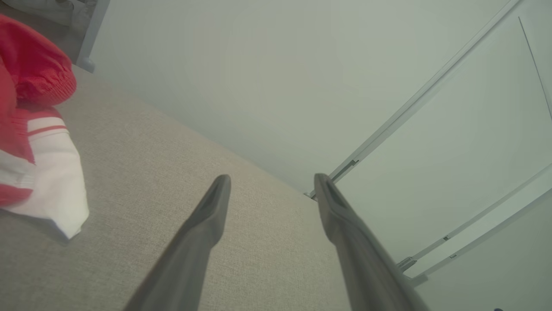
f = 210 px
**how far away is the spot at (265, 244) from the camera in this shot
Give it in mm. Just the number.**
340

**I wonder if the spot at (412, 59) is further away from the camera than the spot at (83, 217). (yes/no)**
yes

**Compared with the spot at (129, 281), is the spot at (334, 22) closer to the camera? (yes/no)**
no

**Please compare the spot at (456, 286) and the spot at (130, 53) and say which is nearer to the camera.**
spot at (130, 53)

